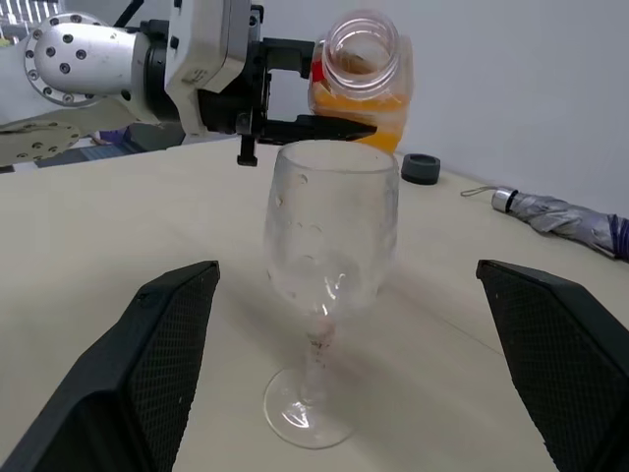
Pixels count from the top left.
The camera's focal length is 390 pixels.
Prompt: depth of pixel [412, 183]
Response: 66.6 cm

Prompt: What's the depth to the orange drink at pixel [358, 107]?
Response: 22.6 cm

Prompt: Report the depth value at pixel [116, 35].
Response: 23.4 cm

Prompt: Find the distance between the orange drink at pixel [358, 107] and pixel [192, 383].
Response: 18.7 cm

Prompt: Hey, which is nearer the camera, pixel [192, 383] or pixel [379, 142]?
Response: Pixel [192, 383]

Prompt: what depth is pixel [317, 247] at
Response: 18.6 cm

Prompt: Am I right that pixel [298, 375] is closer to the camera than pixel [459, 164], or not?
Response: Yep

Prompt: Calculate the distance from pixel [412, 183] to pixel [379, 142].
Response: 43.5 cm

